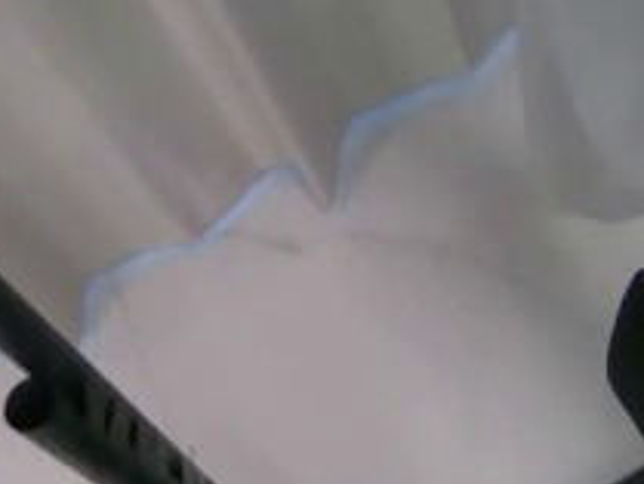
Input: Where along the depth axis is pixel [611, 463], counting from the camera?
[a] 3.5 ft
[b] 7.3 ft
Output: [a]
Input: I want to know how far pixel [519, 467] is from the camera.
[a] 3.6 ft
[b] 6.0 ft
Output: [a]
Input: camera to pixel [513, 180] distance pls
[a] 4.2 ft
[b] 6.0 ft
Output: [a]
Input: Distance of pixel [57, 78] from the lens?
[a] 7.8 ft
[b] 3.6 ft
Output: [b]
